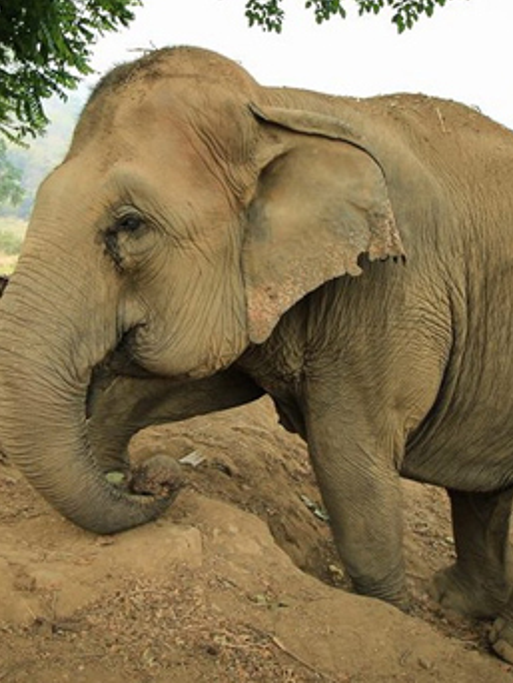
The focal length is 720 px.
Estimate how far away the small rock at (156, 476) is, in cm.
336.9
